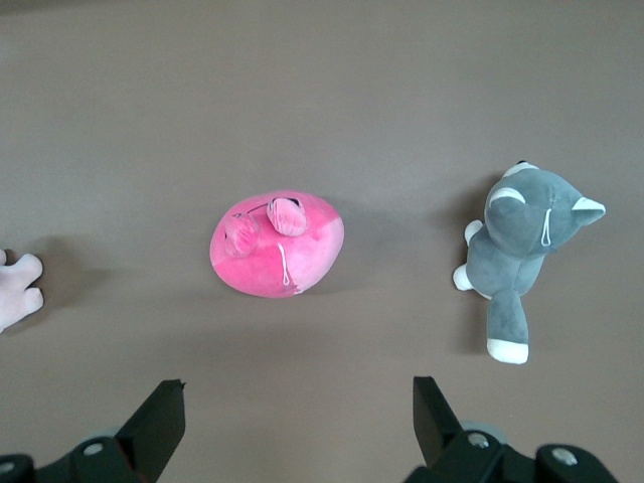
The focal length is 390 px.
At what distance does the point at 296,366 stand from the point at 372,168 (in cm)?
34.4

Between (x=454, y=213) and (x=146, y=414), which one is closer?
(x=146, y=414)

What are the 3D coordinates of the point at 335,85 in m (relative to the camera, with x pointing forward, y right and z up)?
(0.614, 0.018, 0.250)

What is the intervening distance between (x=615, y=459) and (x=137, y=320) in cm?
81.6

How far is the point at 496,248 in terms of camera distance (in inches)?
21.03

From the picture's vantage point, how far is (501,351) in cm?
51.8

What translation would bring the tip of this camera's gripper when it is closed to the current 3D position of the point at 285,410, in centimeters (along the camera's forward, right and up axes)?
(47.5, -5.4, -21.5)

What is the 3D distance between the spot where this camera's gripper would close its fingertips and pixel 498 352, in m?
0.443

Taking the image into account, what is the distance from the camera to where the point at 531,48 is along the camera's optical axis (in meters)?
0.607

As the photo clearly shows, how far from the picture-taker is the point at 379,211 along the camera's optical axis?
24.49 inches

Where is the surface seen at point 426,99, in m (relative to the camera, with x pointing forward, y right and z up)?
(0.613, 0.161, 0.228)

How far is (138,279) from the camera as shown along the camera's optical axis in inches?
24.87

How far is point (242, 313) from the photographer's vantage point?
632 millimetres

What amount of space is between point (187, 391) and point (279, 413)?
0.509 ft

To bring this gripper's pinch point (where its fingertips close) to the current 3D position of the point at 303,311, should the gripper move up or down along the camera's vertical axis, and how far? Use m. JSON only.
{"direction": "down", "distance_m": 0.051}

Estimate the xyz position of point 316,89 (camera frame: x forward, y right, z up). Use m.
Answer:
(0.615, -0.013, 0.244)

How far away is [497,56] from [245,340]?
23.87 inches

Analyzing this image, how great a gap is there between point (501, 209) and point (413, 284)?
19.7cm

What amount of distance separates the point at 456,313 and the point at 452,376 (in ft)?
0.344

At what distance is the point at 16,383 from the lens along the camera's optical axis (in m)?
0.641

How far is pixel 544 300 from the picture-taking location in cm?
62.4

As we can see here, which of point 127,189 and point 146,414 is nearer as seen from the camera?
point 146,414

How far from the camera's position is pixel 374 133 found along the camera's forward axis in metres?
0.617

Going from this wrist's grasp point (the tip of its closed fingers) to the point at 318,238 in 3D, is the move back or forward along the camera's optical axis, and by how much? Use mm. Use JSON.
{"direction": "forward", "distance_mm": 332}
